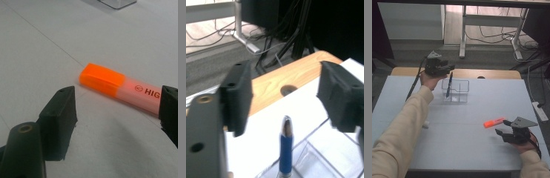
camera to the orange highlighter @ <117, 88> distance pls
1: 14.5 cm
2: 56.3 cm
3: 28.6 cm
4: 111.0 cm
-> 1
Depth to the surface at <69, 57>, please.
1: 12.7 cm
2: 19.2 cm
-> 2
In terms of depth, which comes first from the camera: the surface at <6, 122> or the surface at <70, 106>?
1: the surface at <70, 106>
2: the surface at <6, 122>
-> 1
Which of the two, the surface at <3, 51> or the surface at <9, 92>, is further from the camera?
1: the surface at <3, 51>
2: the surface at <9, 92>
-> 1
Depth reading at the surface at <59, 117>?
1: 7.0 cm
2: 4.0 cm
-> 1
Tell me the distance from the camera to the surface at <45, 129>.
1: 7.1 cm
2: 3.7 cm
-> 1
